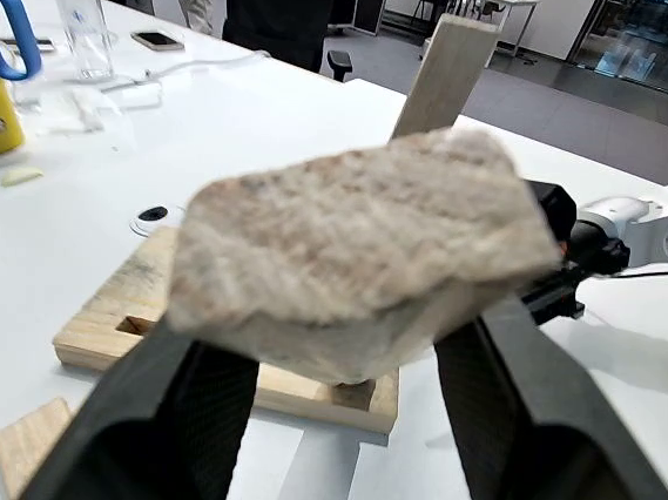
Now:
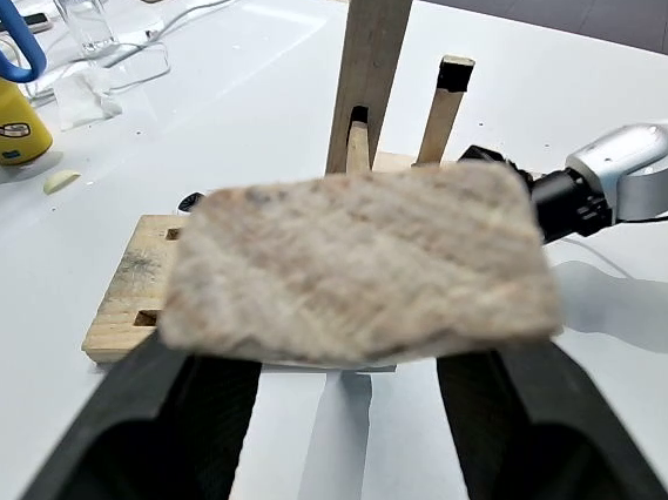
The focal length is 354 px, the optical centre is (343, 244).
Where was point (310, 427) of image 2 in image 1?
hidden
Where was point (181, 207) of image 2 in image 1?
[142, 217]
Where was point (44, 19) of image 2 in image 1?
[49, 43]
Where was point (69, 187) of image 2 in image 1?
[29, 183]
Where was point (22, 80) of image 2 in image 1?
[12, 78]
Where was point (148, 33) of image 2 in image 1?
[147, 72]
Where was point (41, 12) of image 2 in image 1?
[49, 39]
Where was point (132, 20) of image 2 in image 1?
[134, 60]
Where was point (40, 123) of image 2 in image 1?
[17, 123]
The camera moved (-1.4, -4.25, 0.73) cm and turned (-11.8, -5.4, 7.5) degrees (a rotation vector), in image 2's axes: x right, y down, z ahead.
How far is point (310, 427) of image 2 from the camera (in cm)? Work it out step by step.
In image 1: hidden, so can't triangulate
Depth by eye ≈ 25.4 cm
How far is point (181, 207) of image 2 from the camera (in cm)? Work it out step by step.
In image 1: (142, 217)
Lens distortion: small
With the camera's turn undone = (142, 217) rotated by (11.8, 5.4, -7.5) degrees = (172, 169)
Shift in y = 169 - 207 = -38 px
Pixels from centre = 169 - 244 = -75 px
Depth = (focal length * move down - pixels from centre * move ahead) / shift = (354 * (-4.25) - (-75) * 0.73) / (-38) = (-1504.5 - (-54.75)) / (-38) = -1449.75 / (-38) = 38.2 cm
